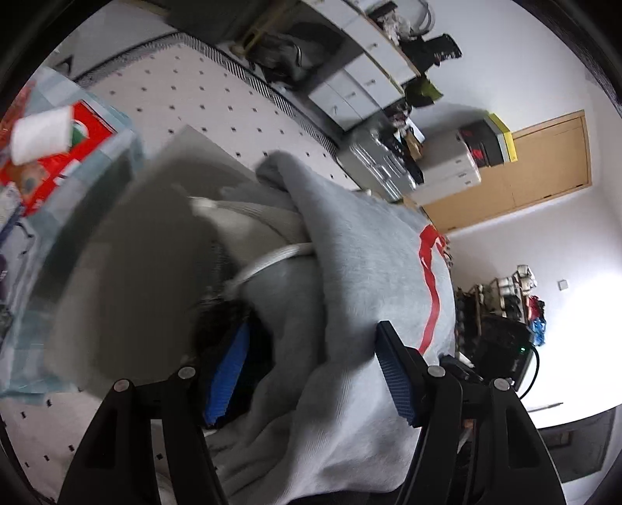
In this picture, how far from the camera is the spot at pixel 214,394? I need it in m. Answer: 0.065 meters
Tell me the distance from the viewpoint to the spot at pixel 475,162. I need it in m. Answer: 1.109 meters
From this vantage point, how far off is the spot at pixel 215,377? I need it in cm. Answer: 6.8 centimeters
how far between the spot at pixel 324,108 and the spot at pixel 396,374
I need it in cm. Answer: 131.8 centimeters
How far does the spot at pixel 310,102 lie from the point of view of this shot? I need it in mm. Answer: 1066 millimeters
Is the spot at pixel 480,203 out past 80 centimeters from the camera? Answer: yes
